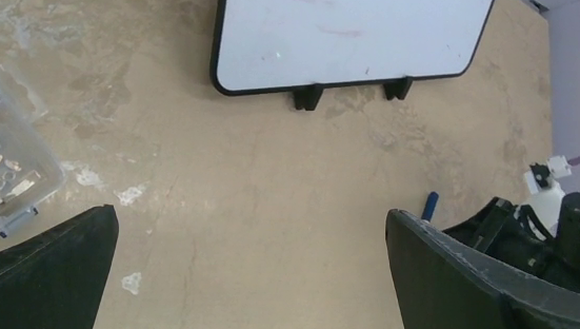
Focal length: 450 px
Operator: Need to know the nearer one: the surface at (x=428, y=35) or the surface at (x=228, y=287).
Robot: the surface at (x=228, y=287)
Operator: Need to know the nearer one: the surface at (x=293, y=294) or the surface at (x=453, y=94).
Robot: the surface at (x=293, y=294)
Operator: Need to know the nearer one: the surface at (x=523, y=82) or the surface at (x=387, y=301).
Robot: the surface at (x=387, y=301)
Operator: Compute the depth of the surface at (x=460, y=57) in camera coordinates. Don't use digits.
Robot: six hundred seven millimetres
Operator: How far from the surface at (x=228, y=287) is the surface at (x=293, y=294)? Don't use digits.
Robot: seventy-seven millimetres
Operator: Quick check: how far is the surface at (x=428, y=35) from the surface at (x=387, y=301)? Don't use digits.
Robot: three hundred nineteen millimetres
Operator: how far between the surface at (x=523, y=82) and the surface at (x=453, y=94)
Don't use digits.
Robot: two hundred thirty-four millimetres
